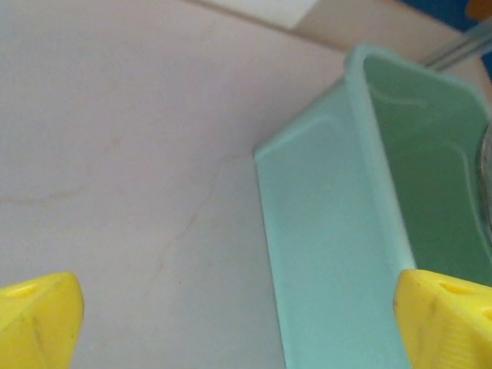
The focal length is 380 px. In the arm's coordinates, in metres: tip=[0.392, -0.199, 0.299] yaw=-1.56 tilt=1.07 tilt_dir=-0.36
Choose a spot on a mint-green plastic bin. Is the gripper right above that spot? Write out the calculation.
Mint-green plastic bin: at (367, 180)
Where the gripper would land: (50, 338)
Gap right in the image ≈ 0.192 m
Gap up in the image ≈ 0.113 m
Image right, in the arm's axes = (cos(yaw), sin(yaw)) = (cos(-1.56), sin(-1.56)) = (0.011, -1.000)
Image up, in the arm's axes = (-sin(yaw), cos(yaw)) = (1.000, 0.011)
Move = gap right × image right + gap up × image up = 0.192 × (0.011, -1.000) + 0.113 × (1.000, 0.011) = (0.115, -0.191) m
Goal = tip + move = (0.392, -0.199) + (0.115, -0.191) = (0.507, -0.390) m
Length of the move = √(0.115² + (-0.191)²) = 0.223 m
Lined up (within 0.02 m)? 0.223 ≥ 0.02, so no
